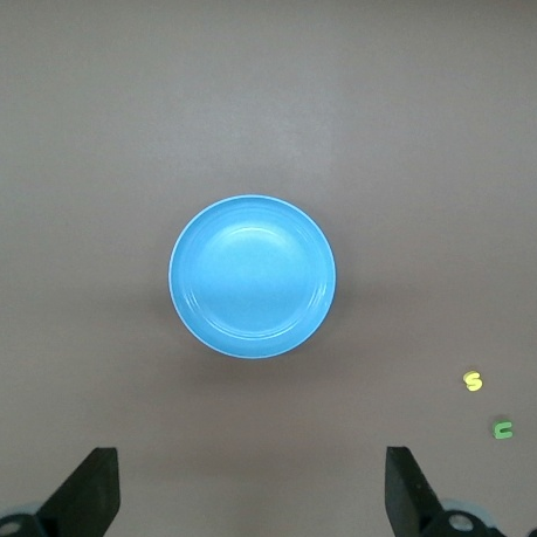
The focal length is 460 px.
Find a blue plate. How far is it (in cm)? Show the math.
Pixel: (250, 266)
Opposite edges: (170, 276), (335, 276)
Size in pixels = 335 - 170 = 165 px
Actual size ~ 19.7 cm
Depth = focal length * actual size / size in pixels = 460 * 19.7 / 165 = 54.9 cm
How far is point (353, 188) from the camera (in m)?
0.55
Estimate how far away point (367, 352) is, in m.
0.59
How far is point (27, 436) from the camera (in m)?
0.59
